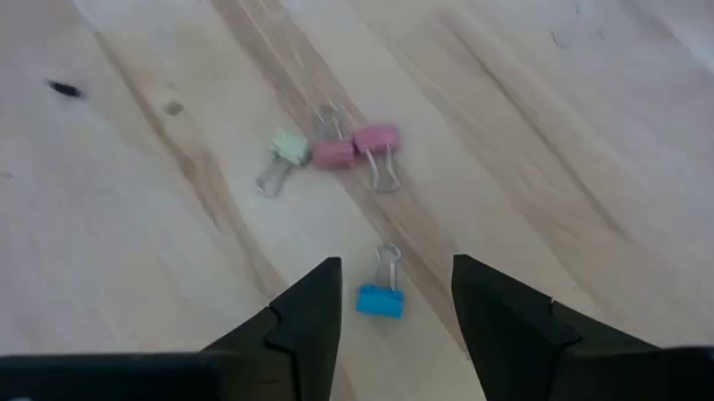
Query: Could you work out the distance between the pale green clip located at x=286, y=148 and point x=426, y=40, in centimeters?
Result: 6.9 cm
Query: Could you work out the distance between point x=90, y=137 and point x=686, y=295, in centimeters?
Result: 22.4 cm
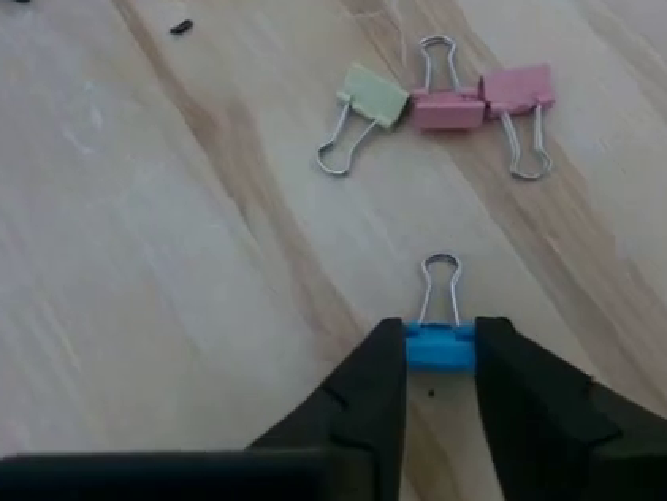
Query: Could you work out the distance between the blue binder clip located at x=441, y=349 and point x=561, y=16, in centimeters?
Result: 7.1 cm
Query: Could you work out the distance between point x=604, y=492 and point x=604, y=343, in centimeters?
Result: 4.7 cm
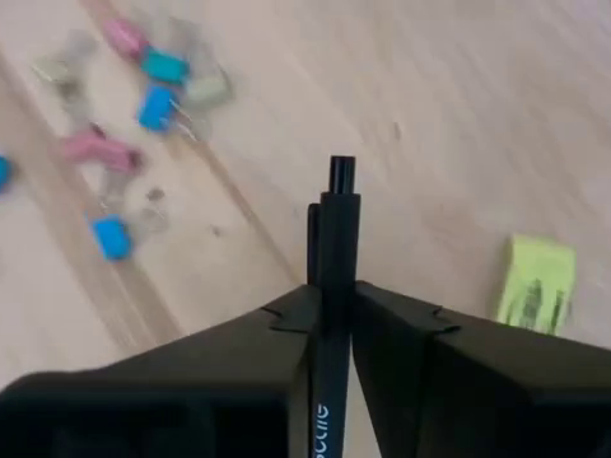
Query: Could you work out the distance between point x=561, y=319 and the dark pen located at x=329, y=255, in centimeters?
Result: 9.2 cm
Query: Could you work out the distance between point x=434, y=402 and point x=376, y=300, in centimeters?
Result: 2.5 cm
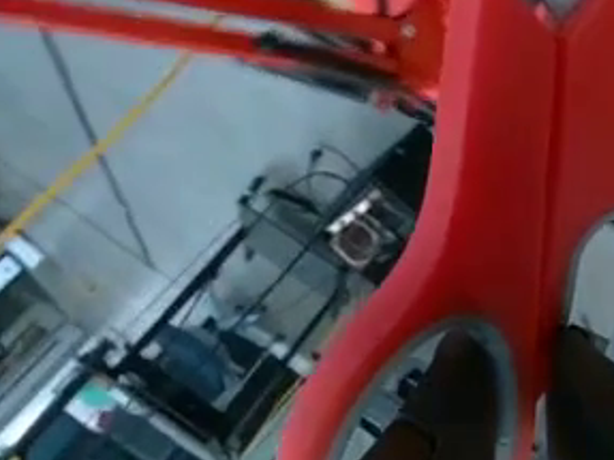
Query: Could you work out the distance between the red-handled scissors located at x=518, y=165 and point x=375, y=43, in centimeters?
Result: 24.6 cm
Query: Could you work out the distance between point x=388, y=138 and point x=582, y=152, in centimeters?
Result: 206.4 cm
